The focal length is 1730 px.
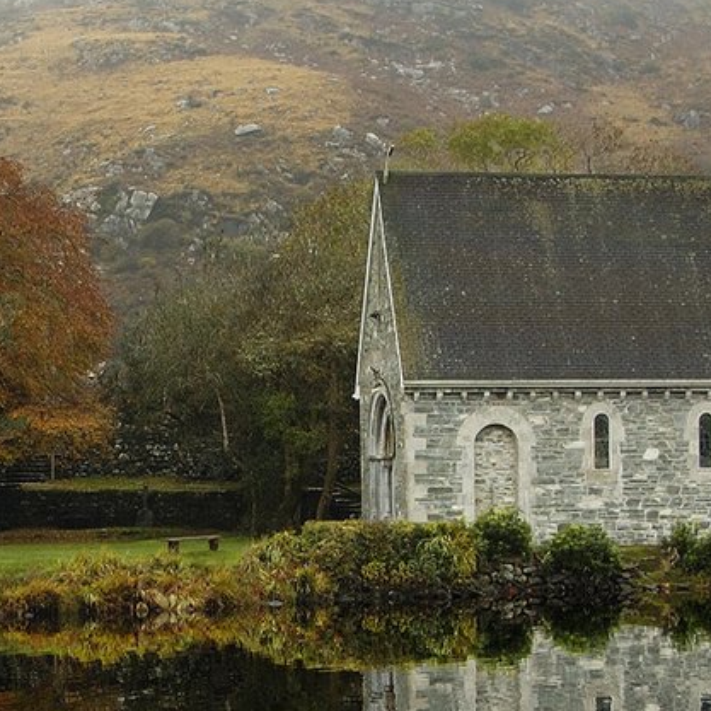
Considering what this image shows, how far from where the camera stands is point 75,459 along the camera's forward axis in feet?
190

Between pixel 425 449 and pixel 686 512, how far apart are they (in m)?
6.61

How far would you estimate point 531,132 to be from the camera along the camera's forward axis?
6799 centimetres

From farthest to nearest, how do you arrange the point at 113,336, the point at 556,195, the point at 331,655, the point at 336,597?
1. the point at 113,336
2. the point at 556,195
3. the point at 336,597
4. the point at 331,655

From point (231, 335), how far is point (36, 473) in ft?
28.0

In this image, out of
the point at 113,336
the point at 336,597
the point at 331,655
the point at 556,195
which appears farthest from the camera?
the point at 113,336

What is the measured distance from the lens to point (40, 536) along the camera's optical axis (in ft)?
169

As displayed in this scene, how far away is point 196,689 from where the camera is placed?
1015 inches

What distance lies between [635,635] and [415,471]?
444 inches

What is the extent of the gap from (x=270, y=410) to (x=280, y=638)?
18.8 metres

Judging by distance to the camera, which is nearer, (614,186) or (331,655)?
(331,655)

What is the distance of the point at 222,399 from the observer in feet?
180

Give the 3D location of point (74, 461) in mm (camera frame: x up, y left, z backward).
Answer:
(-3542, 9500, -57931)

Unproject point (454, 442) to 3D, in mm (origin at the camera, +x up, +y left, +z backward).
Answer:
(-2131, -2401, -42501)

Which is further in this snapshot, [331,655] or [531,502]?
[531,502]

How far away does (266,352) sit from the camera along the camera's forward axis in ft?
167

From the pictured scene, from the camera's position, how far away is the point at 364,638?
3214cm

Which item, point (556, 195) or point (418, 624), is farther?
point (556, 195)

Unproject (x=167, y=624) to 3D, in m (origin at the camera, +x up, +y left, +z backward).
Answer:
(-5.65, 3.93, -35.89)

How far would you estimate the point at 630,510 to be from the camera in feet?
141

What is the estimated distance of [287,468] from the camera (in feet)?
172

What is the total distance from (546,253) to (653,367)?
4276mm

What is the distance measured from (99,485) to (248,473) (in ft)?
18.7
